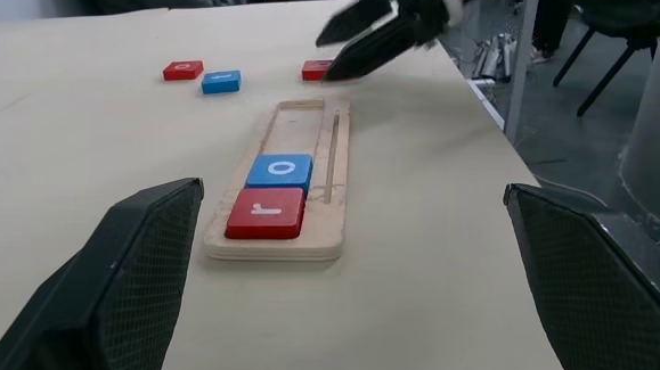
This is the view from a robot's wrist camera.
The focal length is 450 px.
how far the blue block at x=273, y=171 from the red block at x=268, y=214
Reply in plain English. Close to 37 mm.
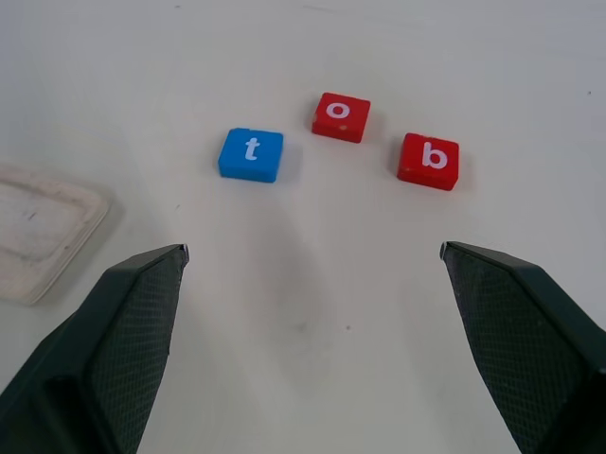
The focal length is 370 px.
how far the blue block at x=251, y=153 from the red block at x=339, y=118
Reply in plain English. Close to 59 mm.
